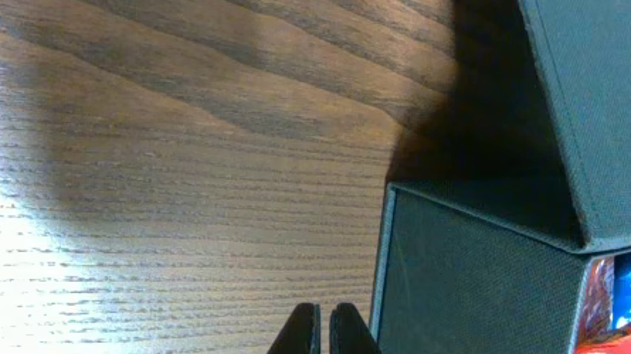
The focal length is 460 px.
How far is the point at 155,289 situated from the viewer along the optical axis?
0.148 metres

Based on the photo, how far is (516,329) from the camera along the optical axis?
132 millimetres

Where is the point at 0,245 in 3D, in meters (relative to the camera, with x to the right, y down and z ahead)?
(-0.085, 0.018, 0.125)

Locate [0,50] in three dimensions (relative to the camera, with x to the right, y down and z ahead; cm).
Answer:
(-7.9, -3.2, 11.5)

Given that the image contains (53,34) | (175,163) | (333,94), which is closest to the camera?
(53,34)

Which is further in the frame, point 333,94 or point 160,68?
point 333,94

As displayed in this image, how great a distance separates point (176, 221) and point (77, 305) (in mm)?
37

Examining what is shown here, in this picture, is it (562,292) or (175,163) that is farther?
(175,163)

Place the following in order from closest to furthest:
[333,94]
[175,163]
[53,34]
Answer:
[53,34], [175,163], [333,94]

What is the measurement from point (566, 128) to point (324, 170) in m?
0.079

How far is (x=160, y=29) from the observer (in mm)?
131

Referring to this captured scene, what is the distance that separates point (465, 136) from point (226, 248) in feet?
0.362

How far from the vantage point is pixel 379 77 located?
169 mm

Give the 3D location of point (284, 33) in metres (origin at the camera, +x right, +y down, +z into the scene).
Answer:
(-0.010, -0.047, 0.148)

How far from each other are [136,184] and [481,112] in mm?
141

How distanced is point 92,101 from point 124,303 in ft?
0.206

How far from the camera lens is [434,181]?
0.187m

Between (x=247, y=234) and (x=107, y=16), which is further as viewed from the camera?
(x=247, y=234)

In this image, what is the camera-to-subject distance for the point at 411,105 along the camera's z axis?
0.179m

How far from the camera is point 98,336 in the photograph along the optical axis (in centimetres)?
14.3

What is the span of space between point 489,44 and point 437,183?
0.064 metres

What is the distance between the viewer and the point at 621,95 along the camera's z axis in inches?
5.23

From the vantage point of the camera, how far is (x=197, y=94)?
0.140 m
